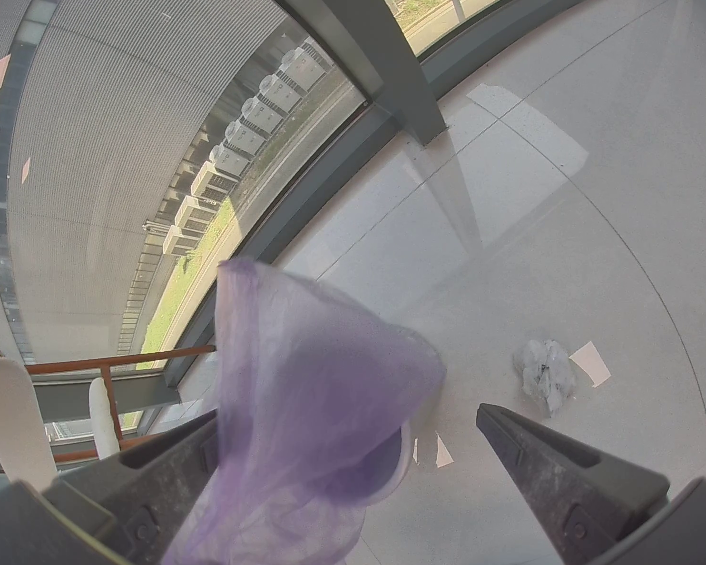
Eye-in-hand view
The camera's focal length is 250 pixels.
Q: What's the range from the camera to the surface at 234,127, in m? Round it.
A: About 0.46 metres from the camera.
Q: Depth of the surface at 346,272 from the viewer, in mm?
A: I'd say 531 millimetres.
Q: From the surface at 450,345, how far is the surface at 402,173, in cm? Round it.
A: About 35 centimetres.
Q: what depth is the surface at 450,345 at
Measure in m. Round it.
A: The surface at 450,345 sits about 0.41 metres away.
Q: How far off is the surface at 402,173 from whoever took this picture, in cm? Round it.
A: Roughly 48 centimetres.
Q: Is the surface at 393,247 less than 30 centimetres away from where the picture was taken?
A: no
